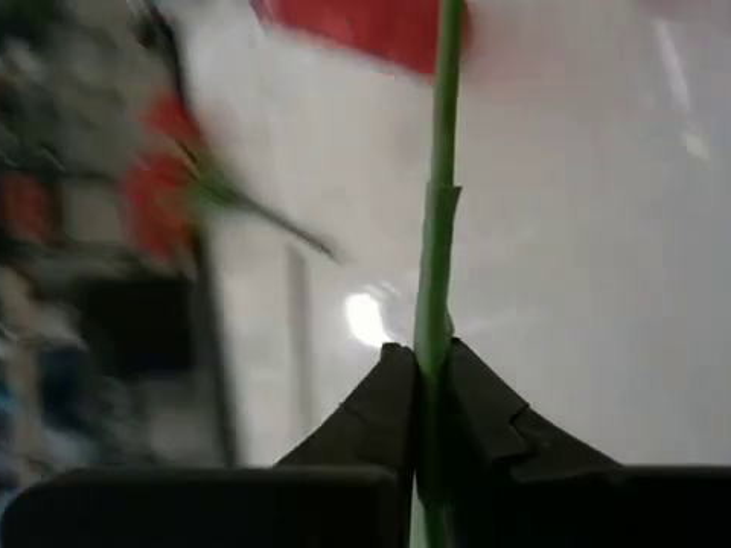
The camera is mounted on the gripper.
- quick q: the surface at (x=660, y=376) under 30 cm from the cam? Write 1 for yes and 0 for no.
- 1
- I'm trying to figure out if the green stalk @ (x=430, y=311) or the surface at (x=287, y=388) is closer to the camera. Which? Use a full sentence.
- For the green stalk @ (x=430, y=311) versus the surface at (x=287, y=388), closer to the camera is the green stalk @ (x=430, y=311).
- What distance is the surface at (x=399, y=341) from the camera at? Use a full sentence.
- The photo places the surface at (x=399, y=341) at a depth of 34.2 cm.
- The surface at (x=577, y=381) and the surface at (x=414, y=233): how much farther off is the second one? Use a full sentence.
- The surface at (x=414, y=233) is more remote from the camera than the surface at (x=577, y=381) by 8.5 cm.
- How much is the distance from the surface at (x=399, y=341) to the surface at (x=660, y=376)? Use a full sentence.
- In the real scene, the surface at (x=399, y=341) and the surface at (x=660, y=376) are separated by 16.6 cm, point to point.
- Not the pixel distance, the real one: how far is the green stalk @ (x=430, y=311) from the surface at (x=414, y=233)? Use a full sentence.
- Taking depth into account, the green stalk @ (x=430, y=311) and the surface at (x=414, y=233) are 23.5 cm apart.
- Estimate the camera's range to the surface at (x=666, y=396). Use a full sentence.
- The surface at (x=666, y=396) has a depth from the camera of 21.3 cm.
